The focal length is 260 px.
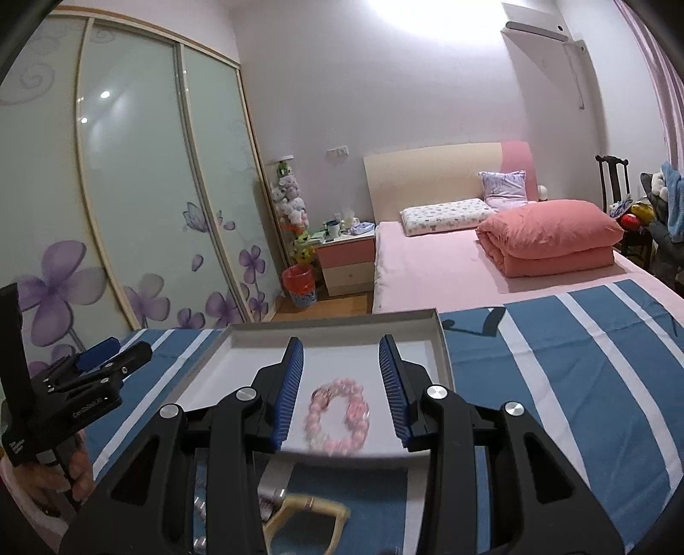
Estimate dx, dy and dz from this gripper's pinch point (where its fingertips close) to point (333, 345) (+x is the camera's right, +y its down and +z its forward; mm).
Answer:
(-14, 59, 230)

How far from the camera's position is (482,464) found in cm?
15.1

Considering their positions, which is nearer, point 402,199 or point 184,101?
point 184,101

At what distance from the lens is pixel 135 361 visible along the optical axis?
151mm

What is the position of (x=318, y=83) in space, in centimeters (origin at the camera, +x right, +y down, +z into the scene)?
(-19.6, -161.8, 176.4)

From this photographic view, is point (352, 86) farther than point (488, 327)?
Yes

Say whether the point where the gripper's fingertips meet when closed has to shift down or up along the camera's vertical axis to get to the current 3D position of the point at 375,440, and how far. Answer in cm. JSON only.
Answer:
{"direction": "down", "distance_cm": 11.3}

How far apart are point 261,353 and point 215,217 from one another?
1.363 meters

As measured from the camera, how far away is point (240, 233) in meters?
1.747

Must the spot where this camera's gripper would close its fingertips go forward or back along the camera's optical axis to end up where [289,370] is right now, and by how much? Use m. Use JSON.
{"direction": "back", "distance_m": 0.032}

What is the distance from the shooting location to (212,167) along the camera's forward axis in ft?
4.820

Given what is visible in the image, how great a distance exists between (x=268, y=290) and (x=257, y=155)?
3.868 feet

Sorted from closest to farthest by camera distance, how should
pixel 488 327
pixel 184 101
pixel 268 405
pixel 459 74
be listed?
pixel 268 405, pixel 488 327, pixel 184 101, pixel 459 74

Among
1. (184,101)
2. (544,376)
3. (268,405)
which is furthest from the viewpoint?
(184,101)

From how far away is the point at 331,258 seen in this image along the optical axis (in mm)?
1999

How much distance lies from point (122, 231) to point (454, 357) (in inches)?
48.81

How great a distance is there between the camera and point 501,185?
66.36 inches

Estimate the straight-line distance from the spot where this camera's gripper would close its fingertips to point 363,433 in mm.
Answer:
135

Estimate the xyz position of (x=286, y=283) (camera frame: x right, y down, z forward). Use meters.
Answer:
(-0.436, 0.049, 2.030)

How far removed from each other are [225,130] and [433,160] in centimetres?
160.7

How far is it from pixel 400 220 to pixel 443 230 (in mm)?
478

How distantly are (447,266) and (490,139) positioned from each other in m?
1.417

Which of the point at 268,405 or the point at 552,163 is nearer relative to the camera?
the point at 268,405

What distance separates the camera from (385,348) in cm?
11.0

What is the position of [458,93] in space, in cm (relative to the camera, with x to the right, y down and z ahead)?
(94.8, -150.5, 161.6)

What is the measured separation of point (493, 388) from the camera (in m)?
0.223

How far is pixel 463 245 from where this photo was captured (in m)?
1.366
